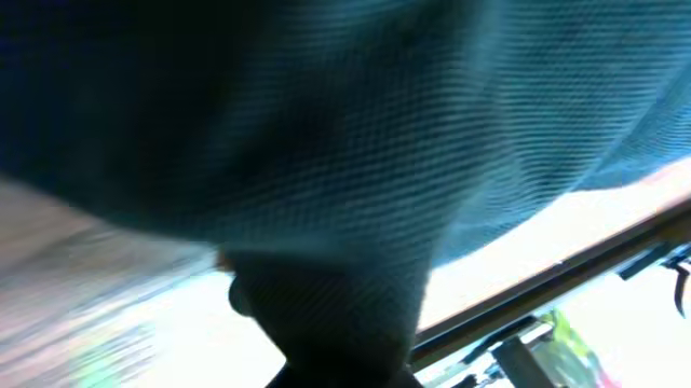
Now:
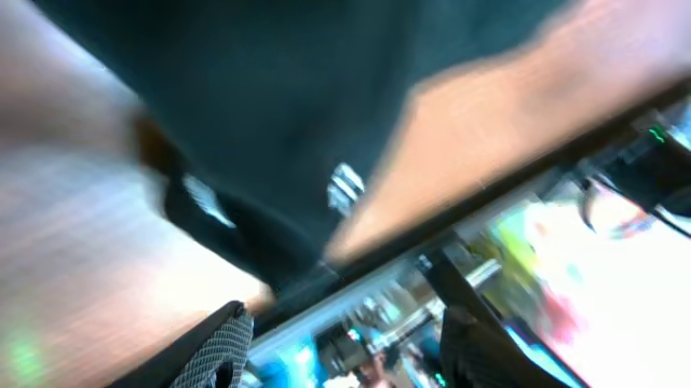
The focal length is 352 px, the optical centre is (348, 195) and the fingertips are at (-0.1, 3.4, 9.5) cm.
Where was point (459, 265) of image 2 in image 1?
[532, 347]
